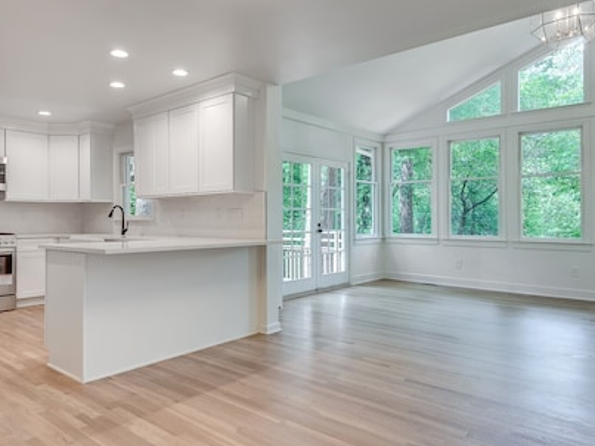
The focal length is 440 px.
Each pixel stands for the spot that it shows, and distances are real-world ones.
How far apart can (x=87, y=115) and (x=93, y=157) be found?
636 millimetres

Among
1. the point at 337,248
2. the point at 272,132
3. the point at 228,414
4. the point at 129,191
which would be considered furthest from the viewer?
the point at 337,248

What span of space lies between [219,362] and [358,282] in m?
4.37

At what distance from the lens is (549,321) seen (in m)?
5.13

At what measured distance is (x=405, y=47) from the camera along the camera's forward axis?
3536 mm

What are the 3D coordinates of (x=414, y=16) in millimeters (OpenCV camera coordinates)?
(769, -1380, 2973)

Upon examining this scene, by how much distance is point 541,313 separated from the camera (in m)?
5.50

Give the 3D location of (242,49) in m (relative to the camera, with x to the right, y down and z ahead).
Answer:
(-0.44, -1.38, 3.41)

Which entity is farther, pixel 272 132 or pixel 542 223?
pixel 542 223

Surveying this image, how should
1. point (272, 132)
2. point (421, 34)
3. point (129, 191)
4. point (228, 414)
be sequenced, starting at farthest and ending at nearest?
point (129, 191) > point (272, 132) > point (421, 34) > point (228, 414)

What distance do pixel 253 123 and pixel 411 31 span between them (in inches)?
67.5

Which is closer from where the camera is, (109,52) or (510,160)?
(109,52)

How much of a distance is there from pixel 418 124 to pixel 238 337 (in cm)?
537

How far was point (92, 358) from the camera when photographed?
301 centimetres

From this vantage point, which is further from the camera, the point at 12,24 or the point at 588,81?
the point at 588,81

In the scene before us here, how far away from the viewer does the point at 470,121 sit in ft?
24.1

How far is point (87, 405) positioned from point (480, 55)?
6.65 meters

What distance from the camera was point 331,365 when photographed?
3.47 metres

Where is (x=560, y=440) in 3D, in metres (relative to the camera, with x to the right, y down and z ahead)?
(1.35, 1.13, 2.43)

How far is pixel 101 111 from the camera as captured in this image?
17.5 ft

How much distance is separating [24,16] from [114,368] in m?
2.51

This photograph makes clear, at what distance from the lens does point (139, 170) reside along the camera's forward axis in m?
4.99

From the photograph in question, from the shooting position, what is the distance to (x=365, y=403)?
2.78 metres
